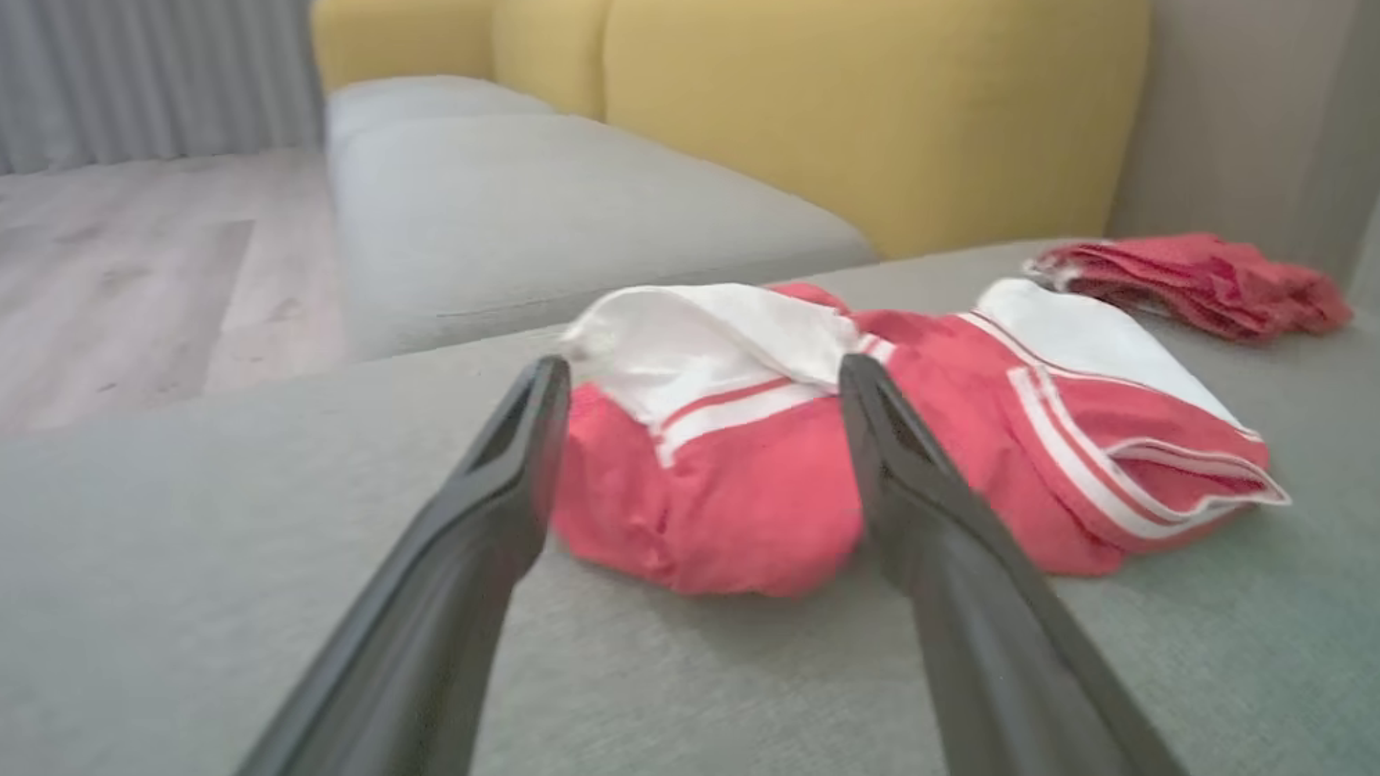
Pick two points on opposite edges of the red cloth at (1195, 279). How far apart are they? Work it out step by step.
Real size ≈ 18.7 cm
Edge pixels: (1073, 244), (1347, 323)
Size in pixels = √((1347 - 1073)² + (323 - 244)²) = 285 px
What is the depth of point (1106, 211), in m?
0.854
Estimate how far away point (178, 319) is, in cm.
134.6
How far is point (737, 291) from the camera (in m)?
0.270
